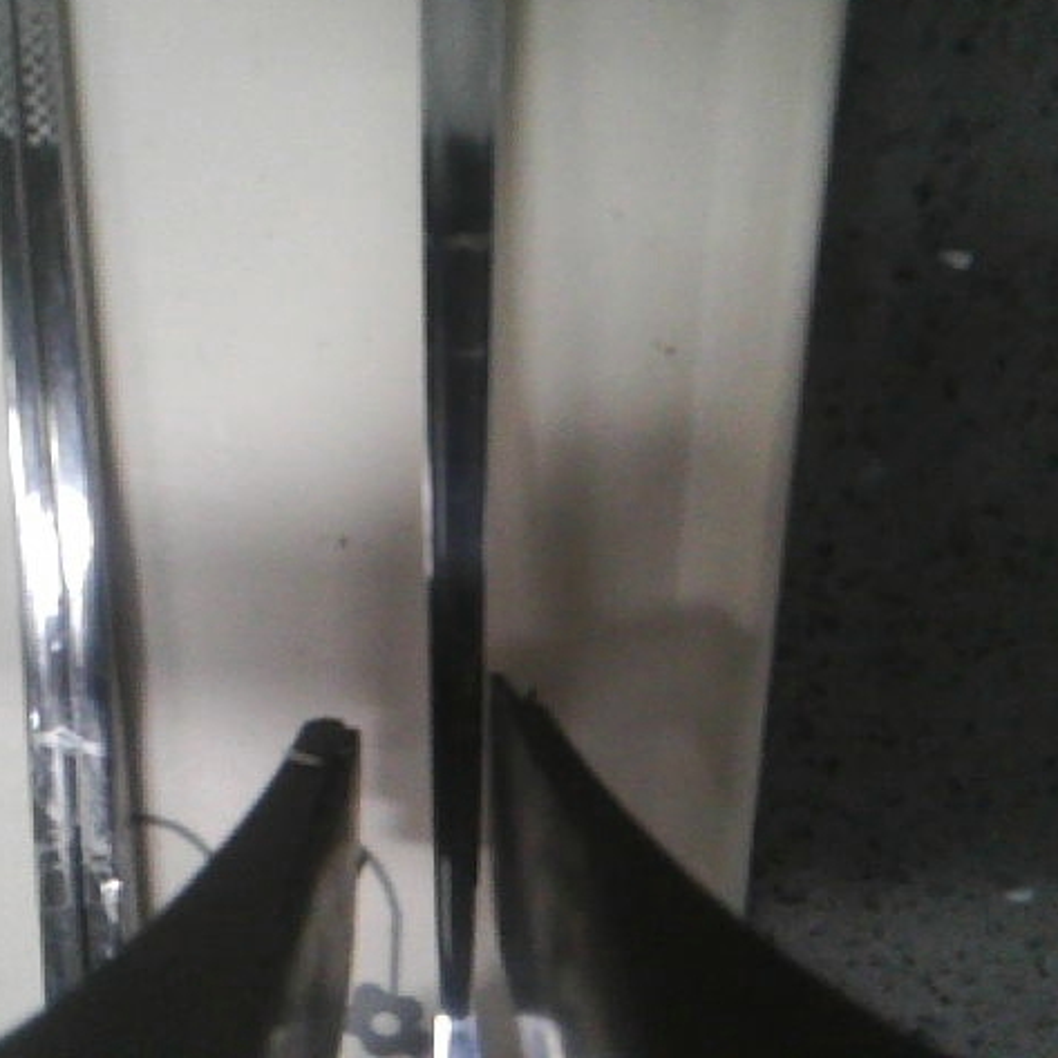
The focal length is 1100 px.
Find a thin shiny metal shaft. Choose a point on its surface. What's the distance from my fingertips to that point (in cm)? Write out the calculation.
Where the fingertips would meet: at (437, 797), depth ≈ 11.7 cm
Thin shiny metal shaft: at (81, 783), depth ≈ 14.3 cm
Forward = object depth − fingertip depth = 14.3 − 11.7 = 2.6 cm
Right of the fingertips ≈ -4.5 cm
Down from the fingertips ≈ 0.5 cm
Straight-line distance = √(forward² + right² + down²) = √(2.6² + (-4.5)² + 0.5²) = 5.2 cm
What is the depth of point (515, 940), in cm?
12.3
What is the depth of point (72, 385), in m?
0.131
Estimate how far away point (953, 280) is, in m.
0.118
